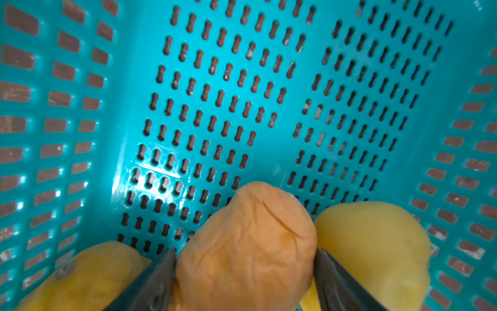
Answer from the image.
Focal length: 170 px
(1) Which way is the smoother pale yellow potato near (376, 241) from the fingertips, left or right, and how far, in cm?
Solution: 6.7 to the right
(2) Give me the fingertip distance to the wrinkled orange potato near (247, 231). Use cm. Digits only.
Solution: 2.6
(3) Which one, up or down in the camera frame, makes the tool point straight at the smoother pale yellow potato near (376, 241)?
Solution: up
